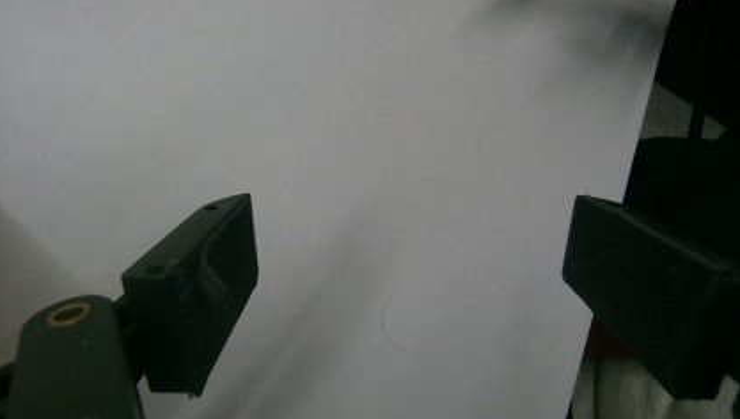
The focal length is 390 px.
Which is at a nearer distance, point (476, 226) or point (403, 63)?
point (476, 226)

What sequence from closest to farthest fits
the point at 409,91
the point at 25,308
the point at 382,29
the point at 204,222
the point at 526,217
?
the point at 204,222 → the point at 25,308 → the point at 526,217 → the point at 409,91 → the point at 382,29

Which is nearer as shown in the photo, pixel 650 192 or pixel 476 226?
pixel 476 226

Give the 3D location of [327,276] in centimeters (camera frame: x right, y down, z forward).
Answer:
(-1.8, 2.8, 16.2)

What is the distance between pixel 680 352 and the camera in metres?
0.07

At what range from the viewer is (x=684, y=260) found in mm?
67

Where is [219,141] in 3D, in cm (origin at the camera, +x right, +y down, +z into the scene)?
(-7.1, -3.2, 18.2)

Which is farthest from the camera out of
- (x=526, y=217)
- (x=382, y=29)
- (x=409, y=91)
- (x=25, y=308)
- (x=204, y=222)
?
(x=382, y=29)

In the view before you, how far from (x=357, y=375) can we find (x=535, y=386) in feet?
0.25

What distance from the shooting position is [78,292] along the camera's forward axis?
138mm

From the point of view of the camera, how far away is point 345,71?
0.22 m

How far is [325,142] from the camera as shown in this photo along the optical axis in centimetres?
19.5

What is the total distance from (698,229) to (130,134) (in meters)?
0.31

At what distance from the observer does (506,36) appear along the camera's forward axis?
274mm

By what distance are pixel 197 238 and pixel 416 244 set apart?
118 mm

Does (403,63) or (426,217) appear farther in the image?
(403,63)

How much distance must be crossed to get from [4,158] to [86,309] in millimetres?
141

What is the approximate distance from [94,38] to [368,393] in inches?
8.51

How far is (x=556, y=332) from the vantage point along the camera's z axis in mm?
173

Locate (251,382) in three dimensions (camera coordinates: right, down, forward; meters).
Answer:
(-0.042, 0.062, 0.137)

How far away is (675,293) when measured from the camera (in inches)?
2.71

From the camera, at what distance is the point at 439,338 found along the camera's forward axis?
0.16 m

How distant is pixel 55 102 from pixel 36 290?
0.09m
